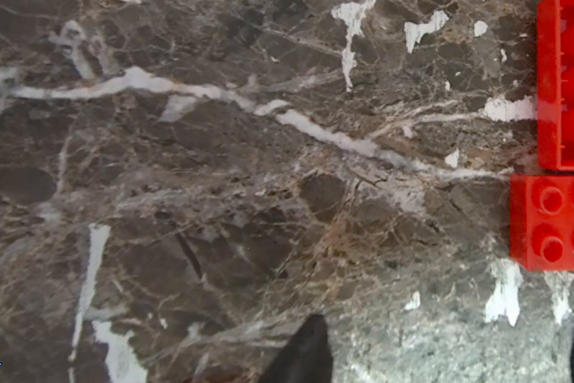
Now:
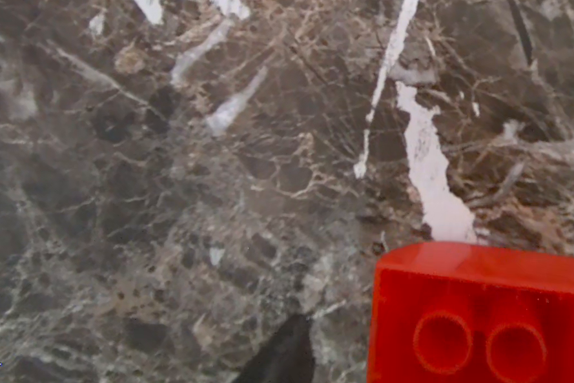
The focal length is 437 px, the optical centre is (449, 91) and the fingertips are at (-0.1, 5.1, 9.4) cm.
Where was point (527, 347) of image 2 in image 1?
out of view
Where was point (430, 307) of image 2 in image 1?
out of view
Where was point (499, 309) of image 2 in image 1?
out of view
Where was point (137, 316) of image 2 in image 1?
out of view
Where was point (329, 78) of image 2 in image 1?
[30, 336]
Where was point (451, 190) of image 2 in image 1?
out of view
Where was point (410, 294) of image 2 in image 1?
out of view
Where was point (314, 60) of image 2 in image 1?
[13, 325]
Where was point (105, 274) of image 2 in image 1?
out of view
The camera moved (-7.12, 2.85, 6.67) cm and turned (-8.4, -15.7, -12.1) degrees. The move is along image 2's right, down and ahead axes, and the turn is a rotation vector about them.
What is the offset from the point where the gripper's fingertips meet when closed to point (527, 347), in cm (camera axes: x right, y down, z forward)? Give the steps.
Same point in image 1: out of view, so can't triangulate
Depth by eye ≈ 9.1 cm
Right of the camera ≈ 1.6 cm
Down from the camera ≈ 5.0 cm
Offset = (right, down, depth) − fingertips = (1.6, 5.0, 9.1) − (-0.1, 5.1, 9.4) = (1.7, -0.1, -0.3) cm
If I closed now, would that point be between the fingertips? yes
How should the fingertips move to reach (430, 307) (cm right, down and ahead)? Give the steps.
Same point in image 1: out of view, so can't triangulate
Depth by eye ≈ 9.6 cm
Right of the camera ≈ -0.4 cm
Down from the camera ≈ 4.4 cm
Offset = (right, down, depth) − fingertips = (-0.4, 4.4, 9.6) − (-0.1, 5.1, 9.4) = (-0.3, -0.7, 0.2) cm
If I closed now, would that point be between the fingertips? yes
